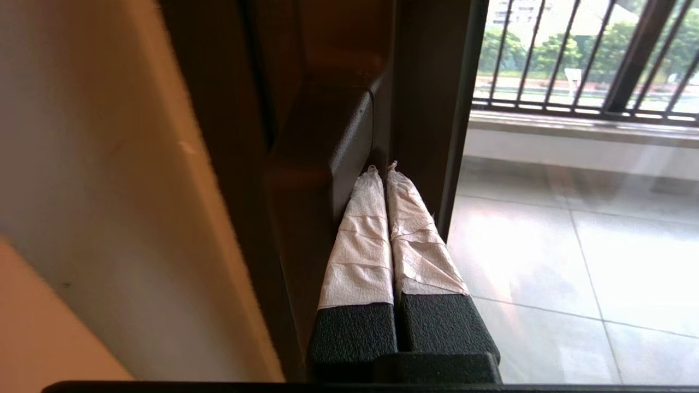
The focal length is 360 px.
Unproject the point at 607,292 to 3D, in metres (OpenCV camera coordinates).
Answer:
(0.947, 0.334, 1.293)

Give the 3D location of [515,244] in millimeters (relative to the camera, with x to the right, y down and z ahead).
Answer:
(703, 183, 1494)

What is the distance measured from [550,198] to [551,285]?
1.685 feet

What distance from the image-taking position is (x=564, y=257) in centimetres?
143.0

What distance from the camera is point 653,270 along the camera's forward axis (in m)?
1.358

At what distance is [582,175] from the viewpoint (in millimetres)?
1710

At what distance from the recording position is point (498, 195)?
1730 mm

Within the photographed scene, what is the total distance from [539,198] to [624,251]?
0.393m

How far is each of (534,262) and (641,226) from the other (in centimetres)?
55.4

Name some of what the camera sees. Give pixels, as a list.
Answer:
- door stile [426,108]
- dark bar handle [338,159]

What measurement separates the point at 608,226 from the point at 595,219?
5.6 centimetres

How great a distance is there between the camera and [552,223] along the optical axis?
1.579 meters

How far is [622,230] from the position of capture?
5.006ft

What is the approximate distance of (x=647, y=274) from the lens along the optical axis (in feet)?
4.417

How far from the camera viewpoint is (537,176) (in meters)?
1.761
